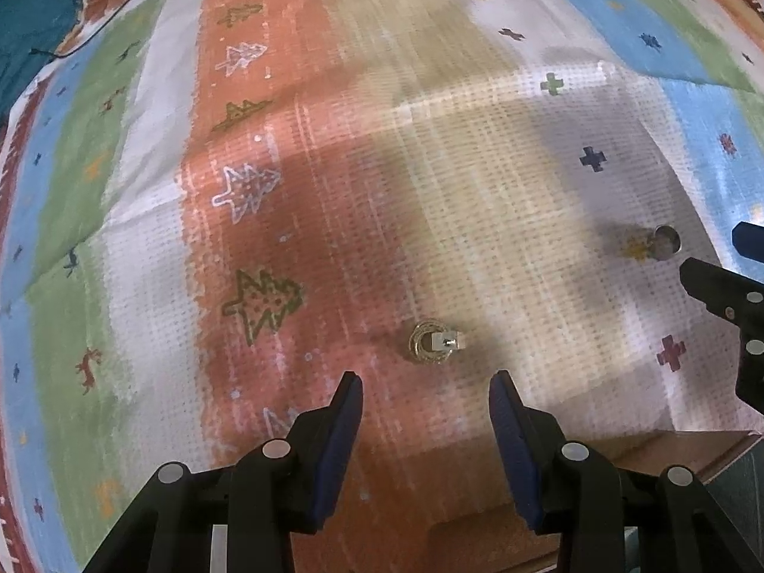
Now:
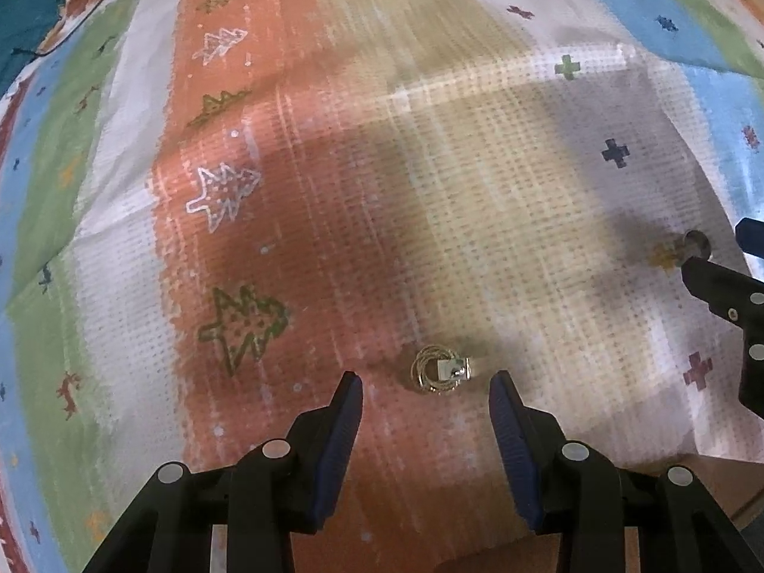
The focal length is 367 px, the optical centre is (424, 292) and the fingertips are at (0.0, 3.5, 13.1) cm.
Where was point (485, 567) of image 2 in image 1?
[475, 532]
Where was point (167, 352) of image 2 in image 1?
[189, 327]
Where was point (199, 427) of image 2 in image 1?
[217, 391]
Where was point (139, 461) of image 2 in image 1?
[155, 428]
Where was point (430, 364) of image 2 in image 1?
[425, 337]
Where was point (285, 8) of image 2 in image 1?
[300, 25]
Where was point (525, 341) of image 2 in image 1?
[509, 319]
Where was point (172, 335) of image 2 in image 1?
[195, 312]
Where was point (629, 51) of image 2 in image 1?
[609, 68]
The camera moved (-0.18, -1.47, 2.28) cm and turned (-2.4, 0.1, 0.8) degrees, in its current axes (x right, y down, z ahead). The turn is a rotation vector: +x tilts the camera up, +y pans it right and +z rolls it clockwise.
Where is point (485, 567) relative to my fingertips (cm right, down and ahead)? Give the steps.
Match in image 1: (475, 532)
Lens distortion: too large to triangulate
Estimated depth ≈ 11.8 cm
Right of the camera ≈ 2.5 cm
Down from the camera ≈ 11.2 cm
From the fingertips = (right, down, depth) − fingertips = (2.5, 11.2, 11.8) − (0.0, 3.5, 13.1) = (2.5, 7.7, -1.3) cm
If I closed now, would that point be between the fingertips? no
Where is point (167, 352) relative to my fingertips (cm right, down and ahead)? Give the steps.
Match in image 1: (189, 327)
Lens distortion: too large to triangulate
Estimated depth ≈ 13.5 cm
Right of the camera ≈ -11.7 cm
Down from the camera ≈ 2.7 cm
From the fingertips = (right, down, depth) − fingertips = (-11.7, 2.7, 13.5) − (0.0, 3.5, 13.1) = (-11.7, -0.8, 0.4) cm
If I closed now, would that point be between the fingertips? no
